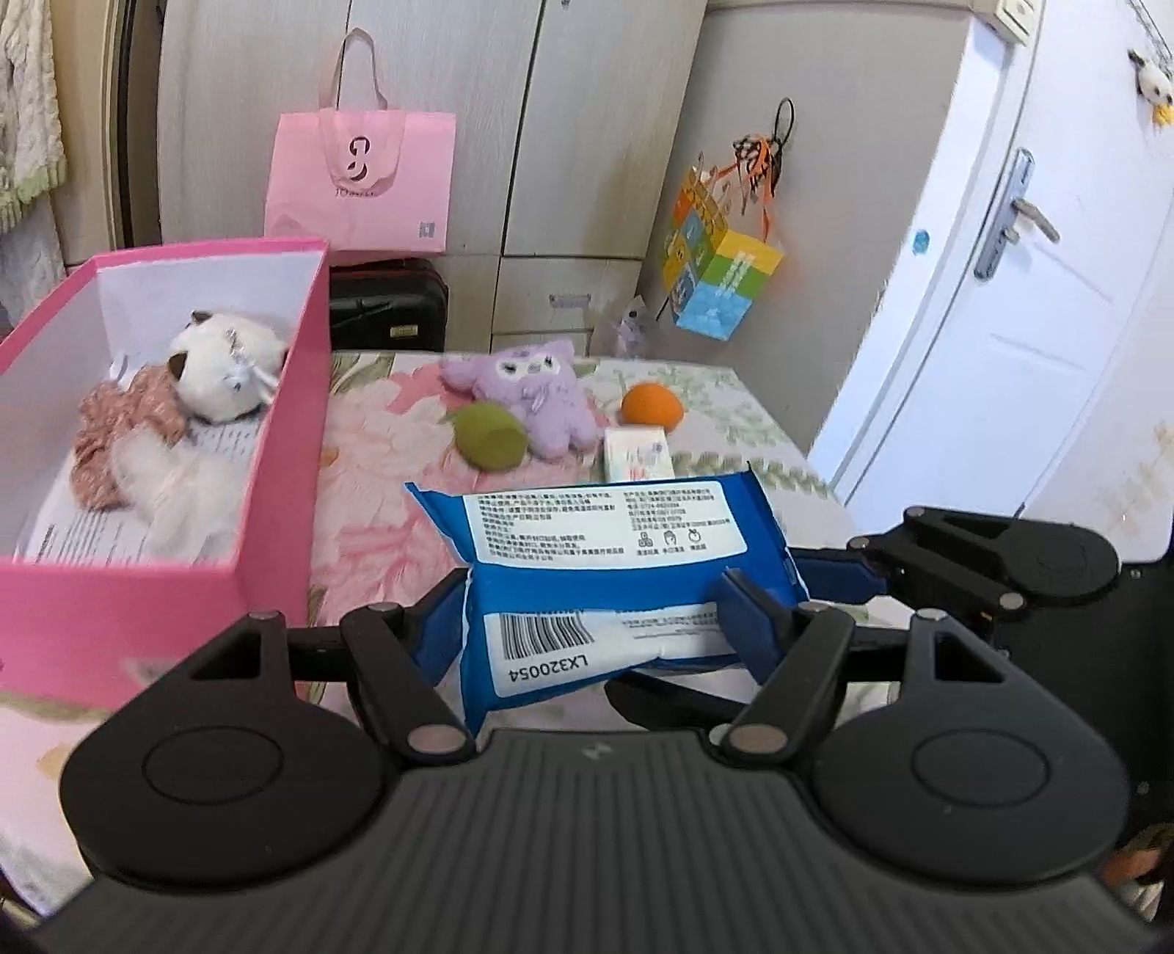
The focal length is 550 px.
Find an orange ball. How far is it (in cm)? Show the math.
Pixel: (650, 402)
Edge pixels: (623, 399), (684, 412)
Size in the image = sqrt((684 - 623)^2 + (412 - 399)^2) = 62 px
True size: about 4.7 cm
Depth = focal length * true size / size in the image = 550 * 4.7 / 62 = 41.7 cm
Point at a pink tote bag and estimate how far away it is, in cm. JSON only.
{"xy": [365, 180], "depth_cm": 76.3}
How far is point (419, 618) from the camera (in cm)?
11.0
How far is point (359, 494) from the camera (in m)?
0.306
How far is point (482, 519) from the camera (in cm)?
15.2
